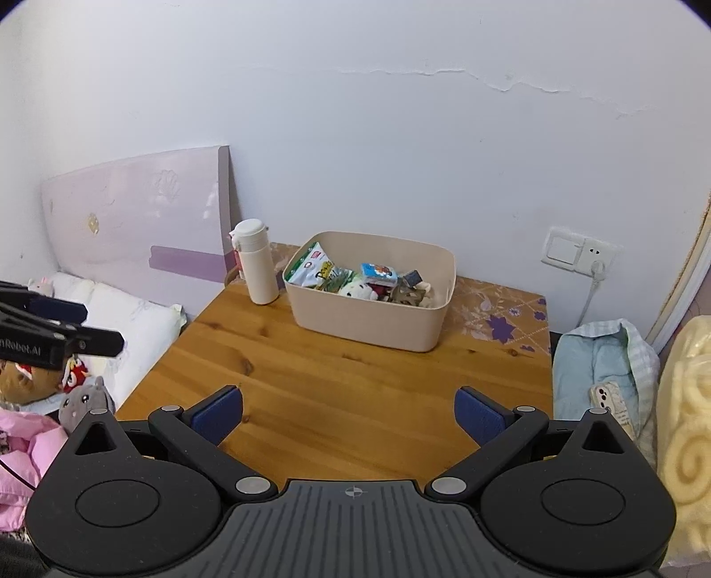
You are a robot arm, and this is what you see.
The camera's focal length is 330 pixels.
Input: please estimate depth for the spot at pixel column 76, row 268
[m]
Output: 1.245 m
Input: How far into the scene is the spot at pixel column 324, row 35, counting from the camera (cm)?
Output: 50.6 cm
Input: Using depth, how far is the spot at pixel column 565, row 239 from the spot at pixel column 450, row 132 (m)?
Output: 0.342 m
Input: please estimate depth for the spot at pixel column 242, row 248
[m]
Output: 0.608 m
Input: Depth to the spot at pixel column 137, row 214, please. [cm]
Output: 90.9 cm
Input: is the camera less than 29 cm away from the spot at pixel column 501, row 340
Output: no
